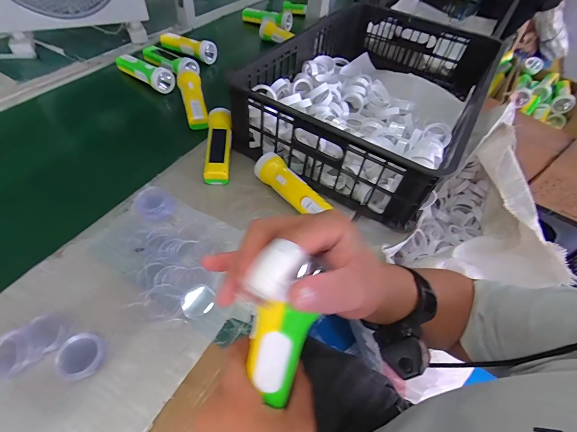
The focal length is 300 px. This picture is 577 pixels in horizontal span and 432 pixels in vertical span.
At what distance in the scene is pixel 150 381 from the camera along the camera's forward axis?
12.87 inches

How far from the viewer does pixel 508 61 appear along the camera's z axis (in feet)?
3.437

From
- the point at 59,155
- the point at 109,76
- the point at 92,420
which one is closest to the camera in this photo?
the point at 92,420

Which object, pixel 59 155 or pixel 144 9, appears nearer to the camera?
pixel 144 9

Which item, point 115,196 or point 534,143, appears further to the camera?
point 115,196

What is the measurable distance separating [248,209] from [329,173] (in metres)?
0.164

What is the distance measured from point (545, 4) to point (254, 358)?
5.897 ft

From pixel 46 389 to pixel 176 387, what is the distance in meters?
0.136

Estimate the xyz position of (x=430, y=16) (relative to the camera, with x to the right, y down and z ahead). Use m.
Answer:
(0.552, -0.780, 1.214)

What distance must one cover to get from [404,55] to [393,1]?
487 millimetres

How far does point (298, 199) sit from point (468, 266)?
0.292 meters

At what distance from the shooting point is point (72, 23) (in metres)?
0.774

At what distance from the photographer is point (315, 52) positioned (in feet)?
2.539

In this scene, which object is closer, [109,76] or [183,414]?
[183,414]

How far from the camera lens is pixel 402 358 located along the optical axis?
0.247 meters

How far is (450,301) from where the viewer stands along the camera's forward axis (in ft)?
1.033

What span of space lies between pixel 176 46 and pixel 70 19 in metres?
0.265

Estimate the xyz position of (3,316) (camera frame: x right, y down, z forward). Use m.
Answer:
(-0.352, 0.124, 0.351)

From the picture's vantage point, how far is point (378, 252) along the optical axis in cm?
47.5

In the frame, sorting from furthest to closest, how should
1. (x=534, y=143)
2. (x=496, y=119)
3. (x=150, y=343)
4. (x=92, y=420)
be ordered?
(x=534, y=143) > (x=496, y=119) > (x=150, y=343) > (x=92, y=420)

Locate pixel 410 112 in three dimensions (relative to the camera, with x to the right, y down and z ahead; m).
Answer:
(0.267, -0.226, 0.671)

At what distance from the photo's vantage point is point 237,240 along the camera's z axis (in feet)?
1.493

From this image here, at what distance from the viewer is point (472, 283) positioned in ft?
1.132
